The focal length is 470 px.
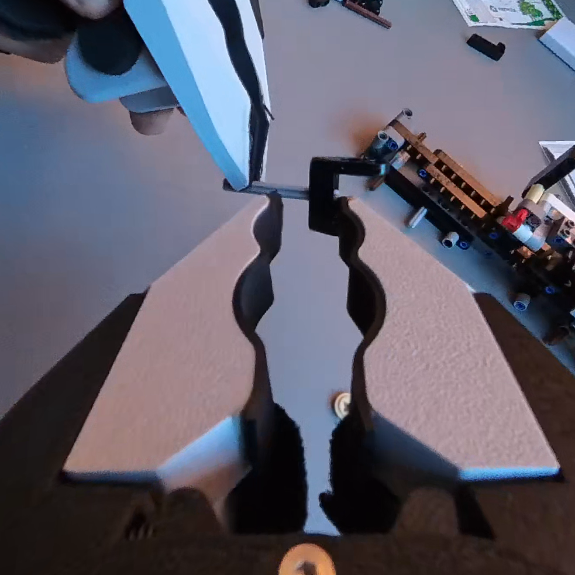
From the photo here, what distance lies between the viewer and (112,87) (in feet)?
0.508

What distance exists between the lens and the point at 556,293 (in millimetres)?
258

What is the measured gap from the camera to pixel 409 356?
81 millimetres

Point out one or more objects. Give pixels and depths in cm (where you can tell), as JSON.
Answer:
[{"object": "partly built truck", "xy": [544, 248], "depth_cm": 26.6}, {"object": "axle", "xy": [279, 190]}, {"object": "connector", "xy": [325, 193], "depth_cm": 14.5}]

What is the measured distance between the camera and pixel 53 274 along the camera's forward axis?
212 mm

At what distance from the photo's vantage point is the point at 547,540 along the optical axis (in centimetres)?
5.7

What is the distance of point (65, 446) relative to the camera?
71 mm

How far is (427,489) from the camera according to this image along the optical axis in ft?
0.203

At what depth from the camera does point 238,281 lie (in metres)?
0.098
